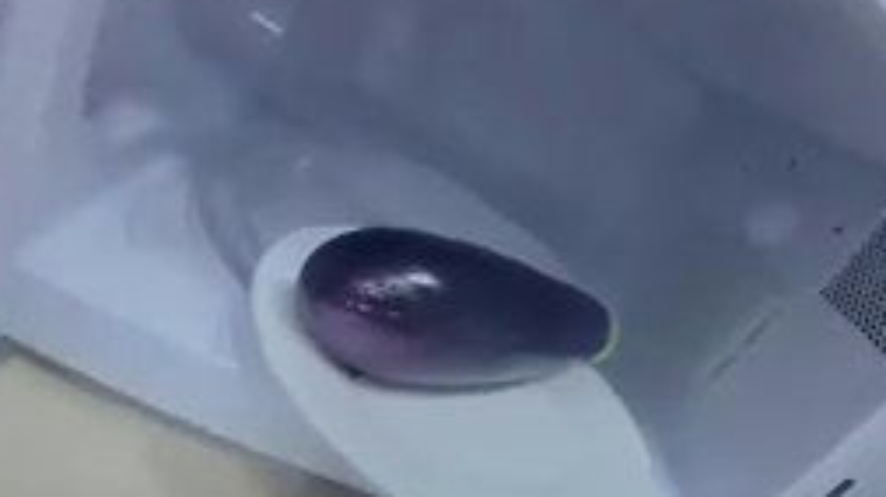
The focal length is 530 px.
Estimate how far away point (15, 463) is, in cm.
13.5
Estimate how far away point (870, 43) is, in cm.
11.4
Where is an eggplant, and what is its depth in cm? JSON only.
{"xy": [421, 313], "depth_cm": 13.9}
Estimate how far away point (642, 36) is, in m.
0.316
